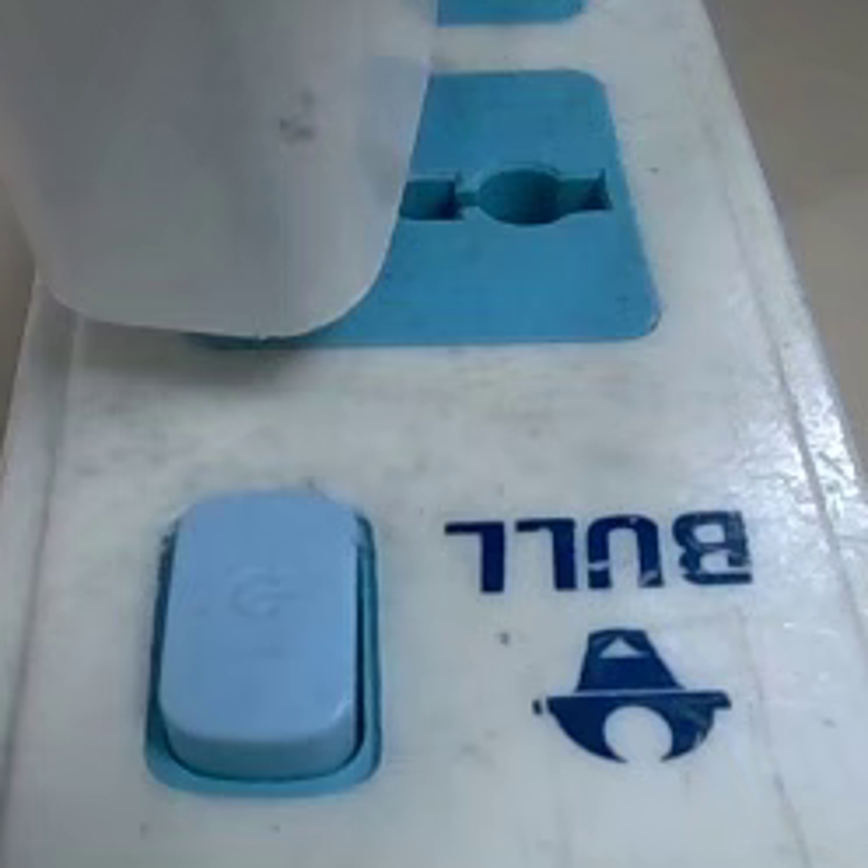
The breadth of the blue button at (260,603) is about 1.1 centimetres.
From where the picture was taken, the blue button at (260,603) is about 7.9 centimetres away.
